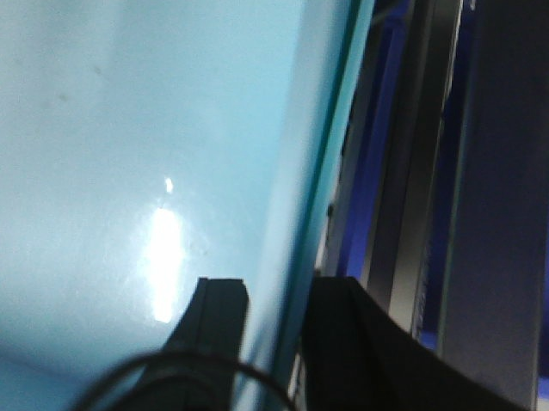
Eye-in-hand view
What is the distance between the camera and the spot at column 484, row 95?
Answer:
~21.2 centimetres
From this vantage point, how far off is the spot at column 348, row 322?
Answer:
~9.3 centimetres
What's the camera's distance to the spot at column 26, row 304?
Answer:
~20.2 centimetres
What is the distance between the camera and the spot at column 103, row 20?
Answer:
~20.2 centimetres
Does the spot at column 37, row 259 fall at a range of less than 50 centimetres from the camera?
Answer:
yep
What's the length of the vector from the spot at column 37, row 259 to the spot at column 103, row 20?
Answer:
~11.8 centimetres
